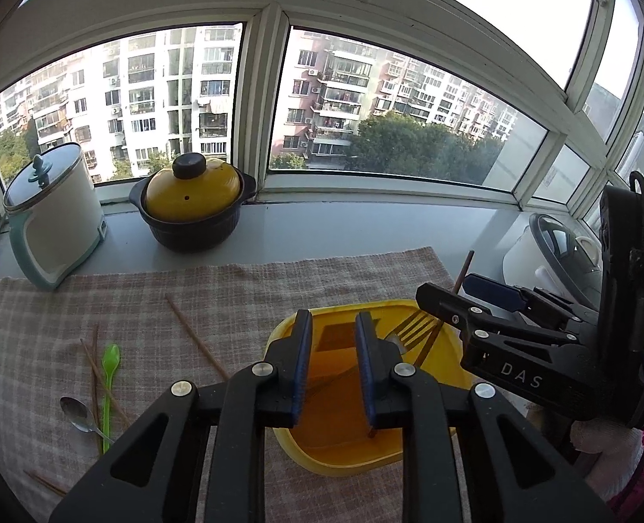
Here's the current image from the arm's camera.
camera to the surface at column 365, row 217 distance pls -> Approx. 50.6 centimeters
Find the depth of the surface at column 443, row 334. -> Approx. 19.6 centimeters
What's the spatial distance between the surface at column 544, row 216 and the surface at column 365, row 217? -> Approx. 38.9 centimeters
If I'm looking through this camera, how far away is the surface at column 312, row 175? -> Approx. 52.2 centimeters
